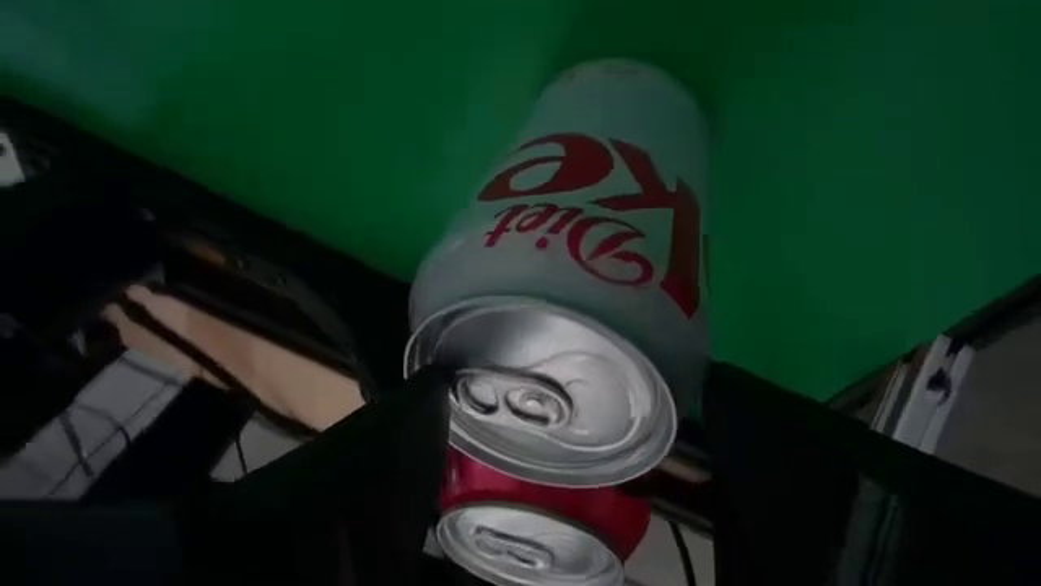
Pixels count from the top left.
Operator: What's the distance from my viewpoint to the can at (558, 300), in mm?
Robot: It's roughly 94 millimetres from the lens.
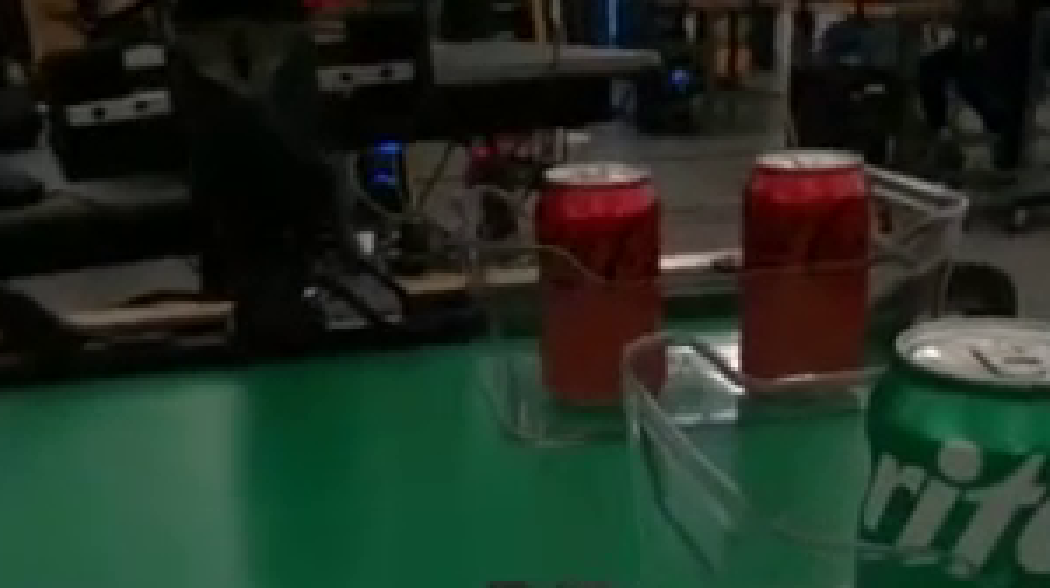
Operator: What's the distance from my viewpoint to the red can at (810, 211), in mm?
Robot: It's roughly 571 millimetres from the lens.
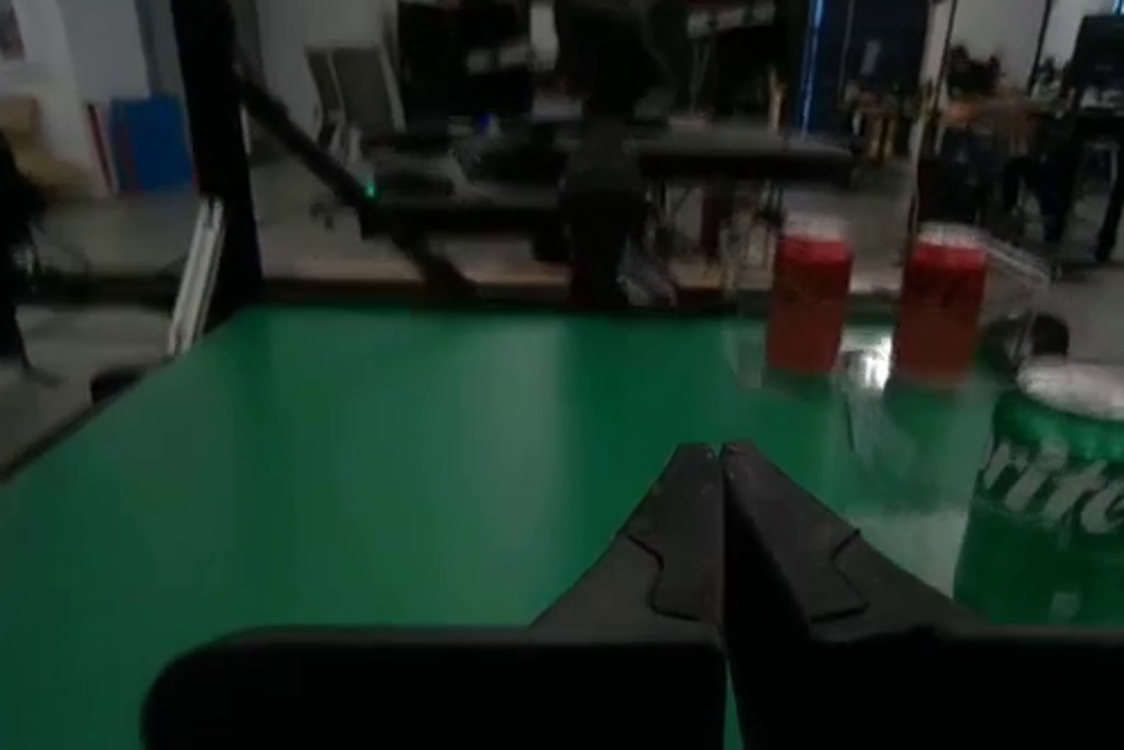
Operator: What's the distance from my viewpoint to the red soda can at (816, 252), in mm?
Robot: It's roughly 599 millimetres from the lens.
